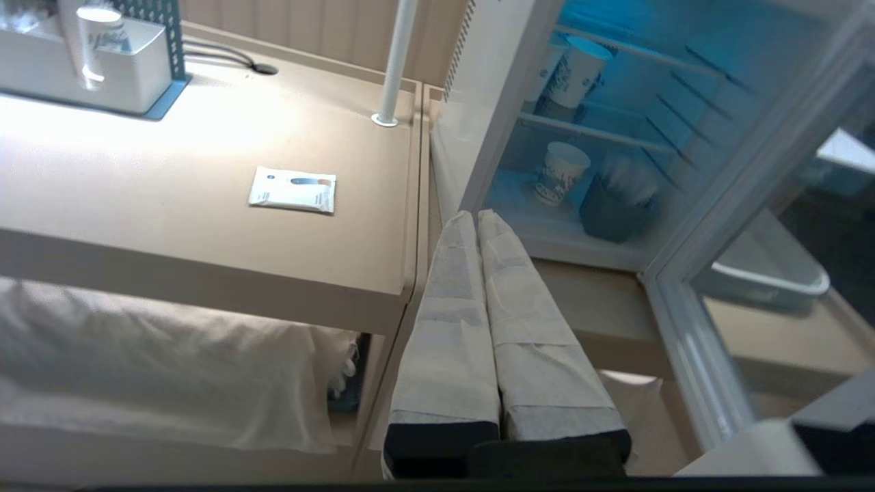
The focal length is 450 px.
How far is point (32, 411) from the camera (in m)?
0.839
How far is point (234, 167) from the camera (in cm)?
71.2
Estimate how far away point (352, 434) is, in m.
0.933
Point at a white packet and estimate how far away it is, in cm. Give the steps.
Pixel: (299, 190)
Edges: (252, 185), (333, 195)
Apparent span = √((333 − 252)² + (195 − 185)²) = 82 px
Real span ≈ 12.3 cm
Depth = focal length × real span ÷ apparent span = 450 × 12.3 ÷ 82 = 67.5 cm
